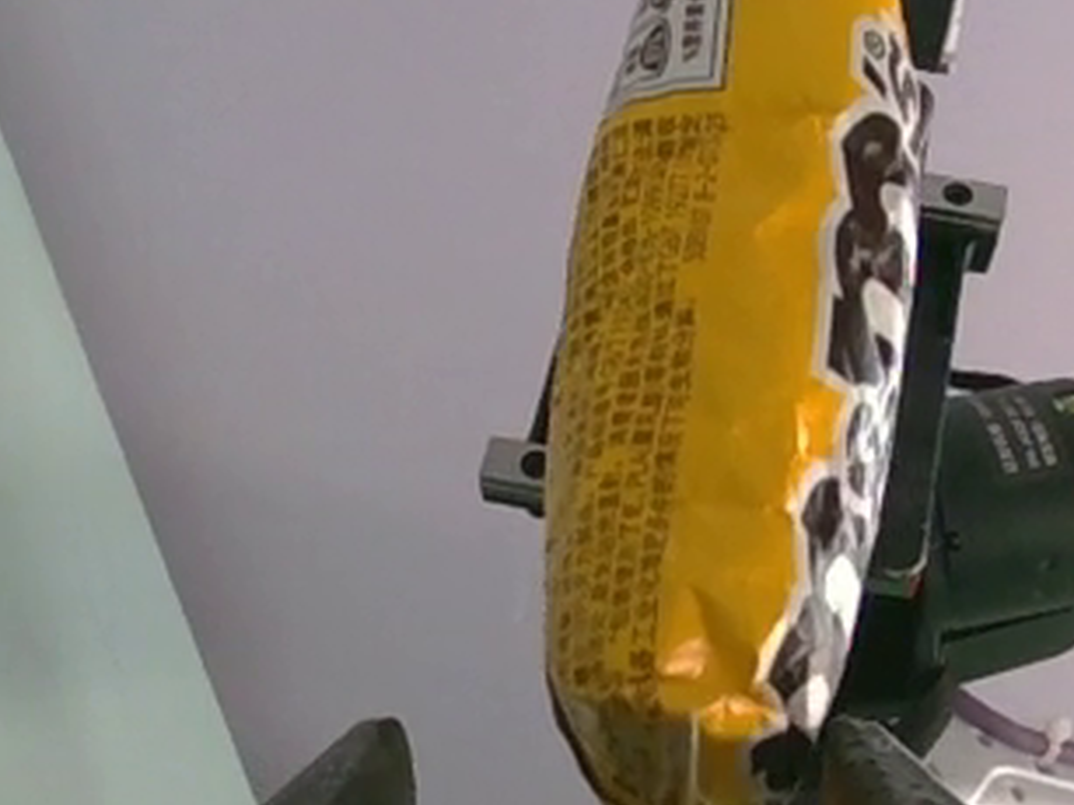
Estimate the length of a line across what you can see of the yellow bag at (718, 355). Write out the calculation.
Physical size ≈ 3.5 cm
Edges: (560, 335), (896, 378)
Size in the image = sqrt((896 - 560)^2 + (378 - 335)^2) = 339 px
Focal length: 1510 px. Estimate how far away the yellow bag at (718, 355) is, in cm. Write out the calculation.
Depth = focal length * physical size / size in the image = 1510 * 3.5 / 339 = 15.6 cm
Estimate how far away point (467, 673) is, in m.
0.86
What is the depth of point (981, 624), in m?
0.36
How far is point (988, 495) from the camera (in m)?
0.35
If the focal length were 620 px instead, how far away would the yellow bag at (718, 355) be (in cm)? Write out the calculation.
Depth = focal length * physical size / size in the image = 620 * 3.5 / 339 = 6.4 cm
